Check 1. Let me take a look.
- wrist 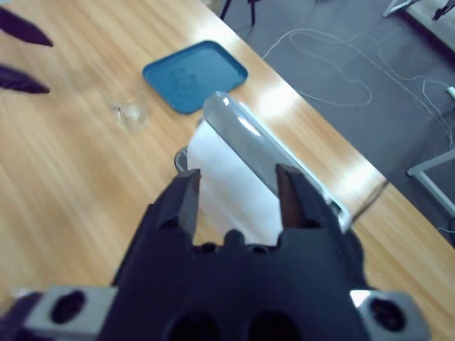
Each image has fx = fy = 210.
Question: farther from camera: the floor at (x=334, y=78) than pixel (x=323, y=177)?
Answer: Yes.

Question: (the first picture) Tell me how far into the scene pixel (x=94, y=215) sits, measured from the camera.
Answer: Around 37.7 centimeters.

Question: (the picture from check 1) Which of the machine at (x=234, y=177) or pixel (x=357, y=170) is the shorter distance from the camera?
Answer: The machine at (x=234, y=177).

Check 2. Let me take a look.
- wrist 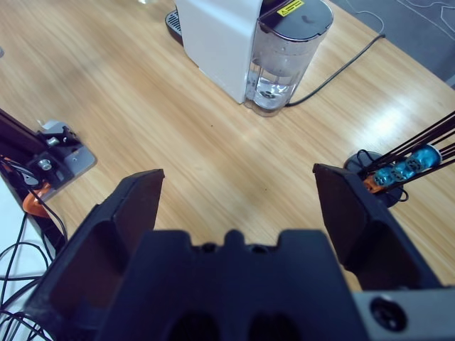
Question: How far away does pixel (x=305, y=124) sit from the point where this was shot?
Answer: Around 42.2 centimeters.

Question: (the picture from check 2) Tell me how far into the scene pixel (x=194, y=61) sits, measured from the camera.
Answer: Around 44.0 centimeters.

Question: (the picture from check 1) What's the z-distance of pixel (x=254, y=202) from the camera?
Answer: Around 23.4 centimeters.

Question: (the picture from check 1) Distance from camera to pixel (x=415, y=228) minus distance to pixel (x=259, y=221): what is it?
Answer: Around 26.1 centimeters.

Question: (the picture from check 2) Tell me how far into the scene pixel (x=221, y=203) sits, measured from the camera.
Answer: Around 36.0 centimeters.

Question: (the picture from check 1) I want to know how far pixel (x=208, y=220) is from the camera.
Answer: Around 40.7 centimeters.

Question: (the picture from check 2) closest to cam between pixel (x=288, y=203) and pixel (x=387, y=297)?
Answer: Pixel (x=387, y=297).

